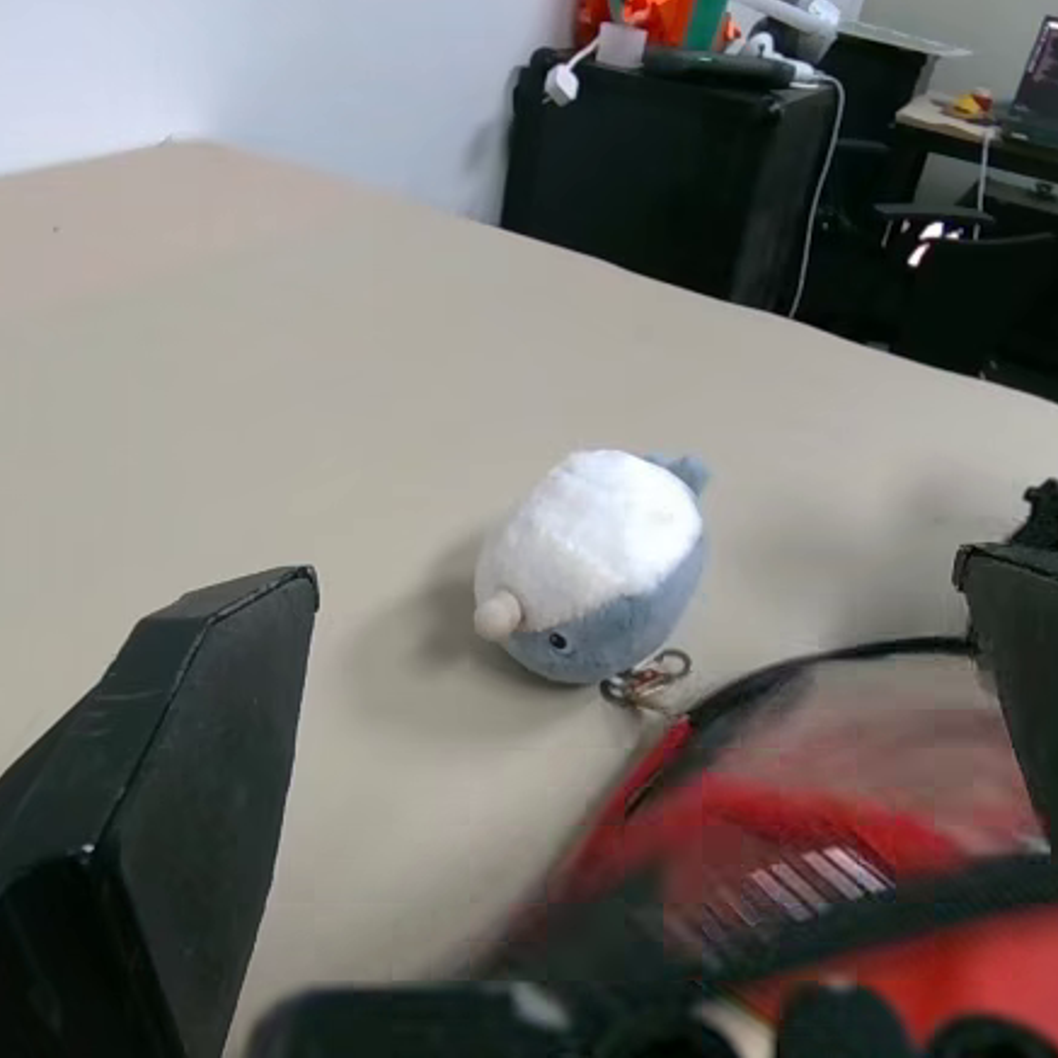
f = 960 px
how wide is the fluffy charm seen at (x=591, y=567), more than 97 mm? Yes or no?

no

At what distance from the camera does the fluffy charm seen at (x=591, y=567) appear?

278 mm

